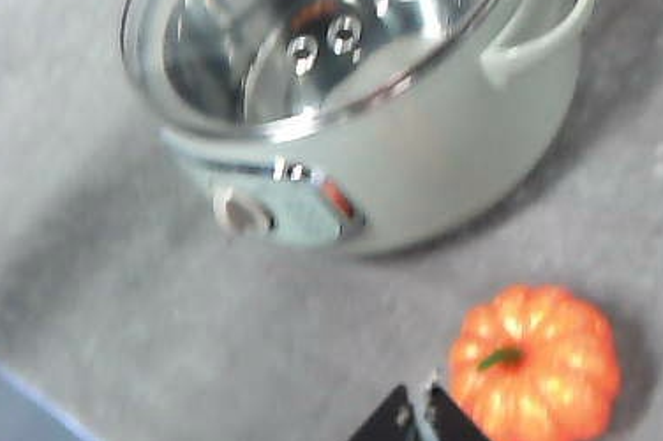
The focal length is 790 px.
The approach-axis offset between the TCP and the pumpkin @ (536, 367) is 8.0 in.
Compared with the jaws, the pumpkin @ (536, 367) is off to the right.
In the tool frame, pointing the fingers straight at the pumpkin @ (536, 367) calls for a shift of 2.2 in right and 4.2 in down.
